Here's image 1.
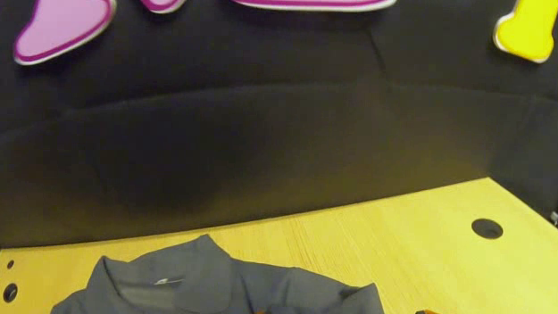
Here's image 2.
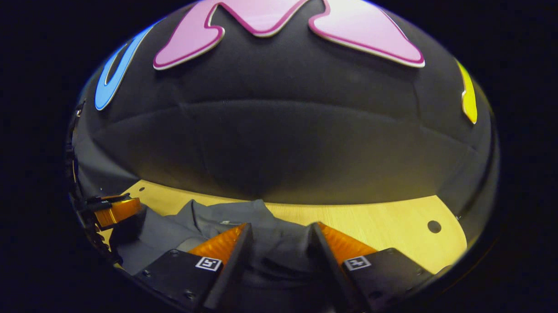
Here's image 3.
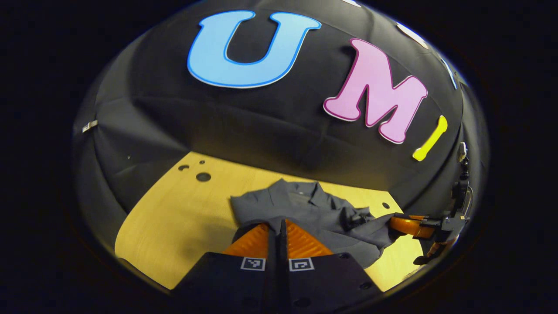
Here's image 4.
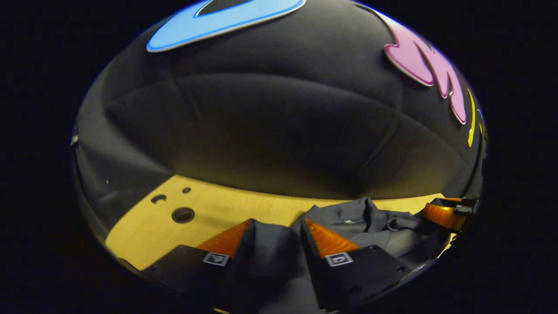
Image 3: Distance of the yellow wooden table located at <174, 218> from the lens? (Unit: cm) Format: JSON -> {"value_cm": 25.0}
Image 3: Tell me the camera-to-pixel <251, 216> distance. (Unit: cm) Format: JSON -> {"value_cm": 32.4}
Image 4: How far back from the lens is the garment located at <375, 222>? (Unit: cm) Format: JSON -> {"value_cm": 20.2}
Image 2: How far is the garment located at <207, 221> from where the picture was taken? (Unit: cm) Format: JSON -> {"value_cm": 22.8}
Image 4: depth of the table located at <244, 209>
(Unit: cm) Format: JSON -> {"value_cm": 25.3}
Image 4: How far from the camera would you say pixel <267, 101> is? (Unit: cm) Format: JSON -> {"value_cm": 15.2}
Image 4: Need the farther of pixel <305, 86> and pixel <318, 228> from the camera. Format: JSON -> {"value": "pixel <305, 86>"}
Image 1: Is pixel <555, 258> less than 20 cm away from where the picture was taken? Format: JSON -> {"value": false}
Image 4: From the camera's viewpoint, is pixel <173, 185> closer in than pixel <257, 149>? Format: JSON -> {"value": false}
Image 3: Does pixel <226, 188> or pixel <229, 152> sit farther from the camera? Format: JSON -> {"value": "pixel <229, 152>"}
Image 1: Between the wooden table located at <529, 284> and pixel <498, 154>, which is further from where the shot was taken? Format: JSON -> {"value": "pixel <498, 154>"}
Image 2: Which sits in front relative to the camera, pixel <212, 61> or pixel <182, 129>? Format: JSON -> {"value": "pixel <212, 61>"}
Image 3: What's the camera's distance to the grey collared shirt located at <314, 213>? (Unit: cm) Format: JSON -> {"value_cm": 40.0}
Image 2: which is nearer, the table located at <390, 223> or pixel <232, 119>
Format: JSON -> {"value": "pixel <232, 119>"}
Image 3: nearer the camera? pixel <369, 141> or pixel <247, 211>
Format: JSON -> {"value": "pixel <247, 211>"}
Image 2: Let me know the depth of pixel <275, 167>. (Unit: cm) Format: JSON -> {"value_cm": 22.1}
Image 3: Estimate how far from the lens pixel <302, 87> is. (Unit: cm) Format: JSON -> {"value_cm": 29.3}
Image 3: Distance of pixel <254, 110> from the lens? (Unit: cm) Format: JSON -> {"value_cm": 34.8}
